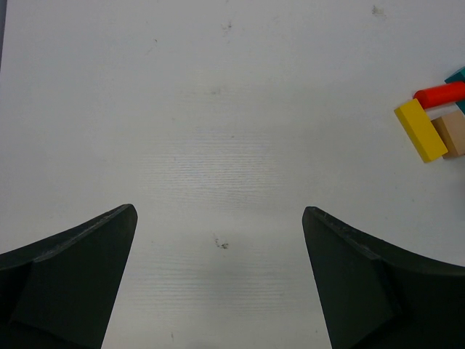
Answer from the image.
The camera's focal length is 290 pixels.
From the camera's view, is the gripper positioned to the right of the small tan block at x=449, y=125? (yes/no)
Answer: no
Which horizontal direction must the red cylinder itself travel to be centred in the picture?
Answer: left
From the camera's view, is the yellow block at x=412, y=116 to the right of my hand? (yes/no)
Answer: yes
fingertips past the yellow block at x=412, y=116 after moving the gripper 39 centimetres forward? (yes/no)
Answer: yes
